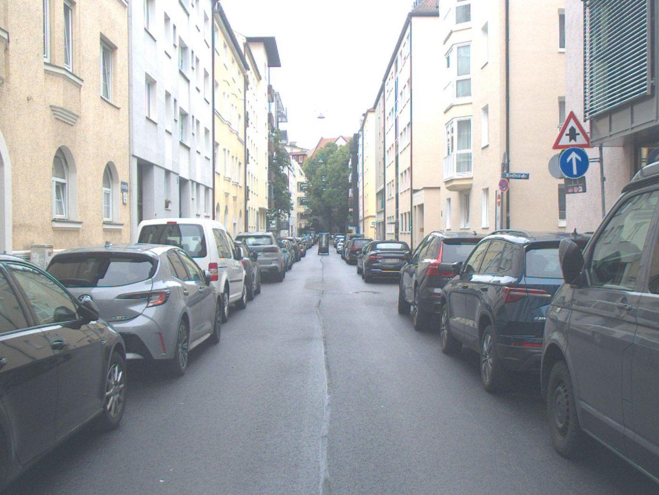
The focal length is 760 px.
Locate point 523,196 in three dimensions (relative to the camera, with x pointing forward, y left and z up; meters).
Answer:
(25.06, -6.41, 1.61)

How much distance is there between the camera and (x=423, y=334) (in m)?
12.4

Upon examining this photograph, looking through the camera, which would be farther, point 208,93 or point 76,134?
point 208,93

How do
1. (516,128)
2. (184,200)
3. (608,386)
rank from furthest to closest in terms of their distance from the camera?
(184,200), (516,128), (608,386)

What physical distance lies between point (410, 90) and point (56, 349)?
157 ft

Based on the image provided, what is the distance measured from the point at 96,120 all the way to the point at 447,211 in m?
19.4

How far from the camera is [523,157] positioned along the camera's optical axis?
25050 millimetres

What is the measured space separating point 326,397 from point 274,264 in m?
19.7

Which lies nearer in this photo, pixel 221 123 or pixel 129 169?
pixel 129 169

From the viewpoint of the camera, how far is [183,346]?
852cm

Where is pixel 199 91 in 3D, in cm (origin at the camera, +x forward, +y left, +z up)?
(3585, 612, 700)

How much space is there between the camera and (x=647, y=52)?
11.6 meters

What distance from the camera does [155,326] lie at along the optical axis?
26.4 ft

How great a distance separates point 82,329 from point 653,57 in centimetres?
966

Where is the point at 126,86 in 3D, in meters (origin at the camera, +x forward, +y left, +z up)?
(22.88, 6.07, 4.60)

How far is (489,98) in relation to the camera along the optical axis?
2658 cm

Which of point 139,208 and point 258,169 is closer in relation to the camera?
point 139,208

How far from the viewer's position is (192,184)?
3393 centimetres

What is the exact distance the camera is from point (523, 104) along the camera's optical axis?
25017 millimetres

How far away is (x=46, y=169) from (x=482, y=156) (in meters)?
16.5

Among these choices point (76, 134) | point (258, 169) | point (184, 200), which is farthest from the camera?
point (258, 169)

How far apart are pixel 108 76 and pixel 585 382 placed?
1952cm

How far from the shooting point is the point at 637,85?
12.4 meters
